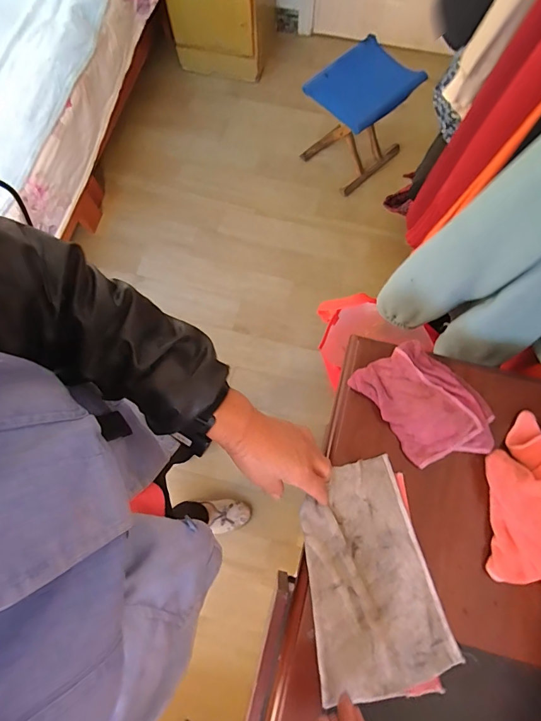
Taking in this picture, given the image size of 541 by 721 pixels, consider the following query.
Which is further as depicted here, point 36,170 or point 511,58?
point 36,170

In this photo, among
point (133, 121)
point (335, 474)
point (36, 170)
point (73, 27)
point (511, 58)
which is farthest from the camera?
point (133, 121)

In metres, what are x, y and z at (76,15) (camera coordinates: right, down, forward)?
(-0.629, -1.119, 1.266)

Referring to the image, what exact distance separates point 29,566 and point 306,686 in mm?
394

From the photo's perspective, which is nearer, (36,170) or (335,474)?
(335,474)

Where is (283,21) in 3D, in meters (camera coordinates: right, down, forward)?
(0.059, -1.558, 1.793)

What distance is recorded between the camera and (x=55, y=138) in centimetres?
114.0

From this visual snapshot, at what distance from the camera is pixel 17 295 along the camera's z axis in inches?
9.98

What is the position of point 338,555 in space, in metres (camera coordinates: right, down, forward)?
(0.079, 0.227, 0.454)

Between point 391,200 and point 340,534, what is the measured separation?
48.16 inches

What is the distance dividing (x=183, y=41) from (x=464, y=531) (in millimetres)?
2012

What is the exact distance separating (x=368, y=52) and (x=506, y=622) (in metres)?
1.588

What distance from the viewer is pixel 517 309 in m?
0.513

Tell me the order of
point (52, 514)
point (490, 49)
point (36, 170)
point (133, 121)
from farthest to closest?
point (133, 121) > point (36, 170) > point (490, 49) > point (52, 514)

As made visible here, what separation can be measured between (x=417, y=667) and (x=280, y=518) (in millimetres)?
785

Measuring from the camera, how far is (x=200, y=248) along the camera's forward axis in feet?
4.878

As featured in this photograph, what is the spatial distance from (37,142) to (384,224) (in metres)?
1.151

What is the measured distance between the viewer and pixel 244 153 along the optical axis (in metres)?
1.598

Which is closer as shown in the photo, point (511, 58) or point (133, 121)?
point (511, 58)

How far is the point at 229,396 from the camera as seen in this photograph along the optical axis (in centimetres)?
38.3

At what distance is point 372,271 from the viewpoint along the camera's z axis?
1.432m

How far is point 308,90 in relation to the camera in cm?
129.8

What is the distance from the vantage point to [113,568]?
9.77 inches
